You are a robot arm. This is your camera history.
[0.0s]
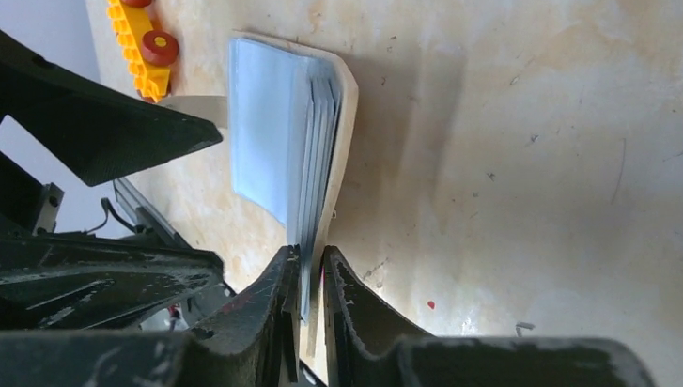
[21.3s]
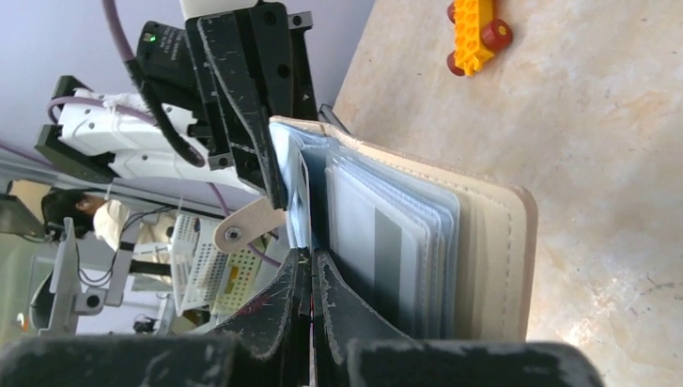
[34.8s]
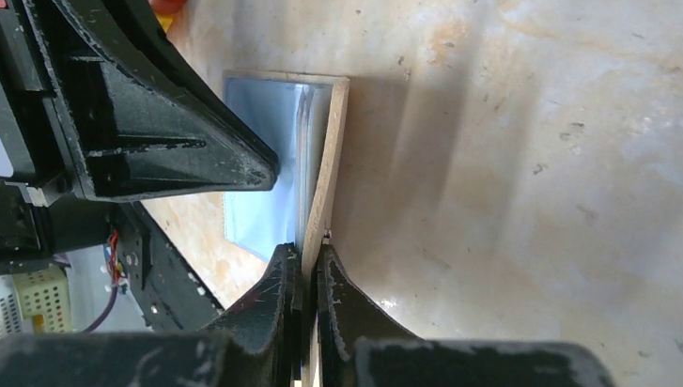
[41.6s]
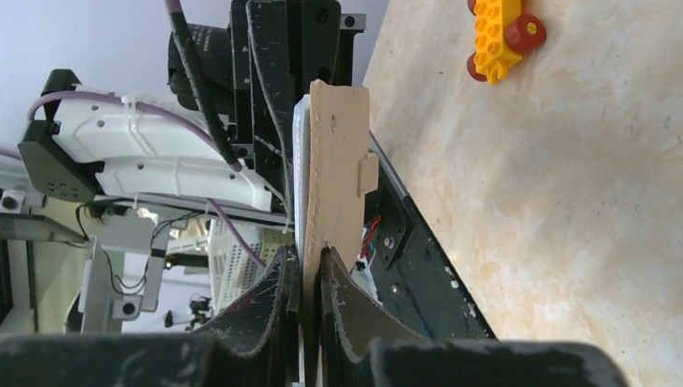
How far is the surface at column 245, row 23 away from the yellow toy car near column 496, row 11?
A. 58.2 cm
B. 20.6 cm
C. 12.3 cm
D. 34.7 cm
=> B. 20.6 cm
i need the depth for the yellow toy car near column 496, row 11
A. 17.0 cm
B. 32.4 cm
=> B. 32.4 cm
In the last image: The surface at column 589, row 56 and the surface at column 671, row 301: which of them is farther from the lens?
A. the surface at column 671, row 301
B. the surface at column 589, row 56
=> B. the surface at column 589, row 56
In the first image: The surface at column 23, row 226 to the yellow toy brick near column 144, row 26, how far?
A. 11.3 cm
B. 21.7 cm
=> B. 21.7 cm
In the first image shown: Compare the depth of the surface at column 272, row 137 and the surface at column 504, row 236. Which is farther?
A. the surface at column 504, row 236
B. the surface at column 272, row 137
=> B. the surface at column 272, row 137
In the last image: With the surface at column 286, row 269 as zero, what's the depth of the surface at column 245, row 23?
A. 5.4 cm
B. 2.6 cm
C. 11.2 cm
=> C. 11.2 cm
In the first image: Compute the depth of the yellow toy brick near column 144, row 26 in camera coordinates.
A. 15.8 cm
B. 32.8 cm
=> B. 32.8 cm
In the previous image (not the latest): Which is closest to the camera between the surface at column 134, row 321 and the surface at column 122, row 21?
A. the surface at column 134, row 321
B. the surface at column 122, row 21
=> B. the surface at column 122, row 21
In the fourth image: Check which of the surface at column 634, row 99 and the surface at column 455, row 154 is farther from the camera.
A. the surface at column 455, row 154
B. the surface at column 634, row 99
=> A. the surface at column 455, row 154
